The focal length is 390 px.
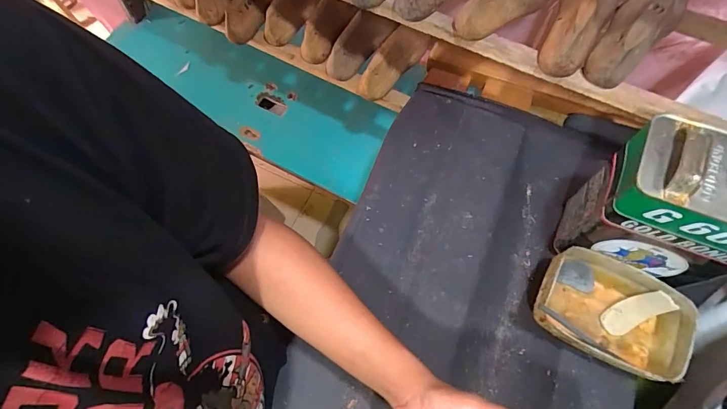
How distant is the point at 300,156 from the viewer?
1010 mm

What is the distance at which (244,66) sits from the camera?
1165 mm

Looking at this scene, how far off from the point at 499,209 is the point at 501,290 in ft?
0.43

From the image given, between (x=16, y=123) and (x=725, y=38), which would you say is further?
(x=725, y=38)

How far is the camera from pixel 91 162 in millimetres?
202

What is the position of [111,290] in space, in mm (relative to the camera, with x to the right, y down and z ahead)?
(-139, 48, 216)

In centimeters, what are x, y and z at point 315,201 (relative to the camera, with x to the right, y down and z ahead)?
(-20.3, -1.2, 166.5)

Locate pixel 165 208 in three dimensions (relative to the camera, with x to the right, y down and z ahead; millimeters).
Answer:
(-128, 2, 253)

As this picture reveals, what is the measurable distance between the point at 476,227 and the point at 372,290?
197mm

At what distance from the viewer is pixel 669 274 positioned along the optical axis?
513 millimetres

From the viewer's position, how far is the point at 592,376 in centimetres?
54.5

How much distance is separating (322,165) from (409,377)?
0.67 m

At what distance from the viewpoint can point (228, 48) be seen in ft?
3.81

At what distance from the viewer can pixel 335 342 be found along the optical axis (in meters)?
0.42

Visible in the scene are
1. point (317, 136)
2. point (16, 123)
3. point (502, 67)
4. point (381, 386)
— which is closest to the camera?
point (16, 123)

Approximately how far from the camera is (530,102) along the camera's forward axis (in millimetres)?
724

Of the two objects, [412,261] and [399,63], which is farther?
[399,63]

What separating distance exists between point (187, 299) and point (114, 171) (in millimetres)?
111

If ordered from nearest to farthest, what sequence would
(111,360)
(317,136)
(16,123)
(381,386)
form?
(16,123)
(111,360)
(381,386)
(317,136)

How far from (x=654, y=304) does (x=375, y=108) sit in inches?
29.13

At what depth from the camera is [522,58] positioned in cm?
52.9

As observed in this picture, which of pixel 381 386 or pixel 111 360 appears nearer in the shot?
pixel 111 360

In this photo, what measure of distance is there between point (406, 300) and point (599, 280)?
291 millimetres
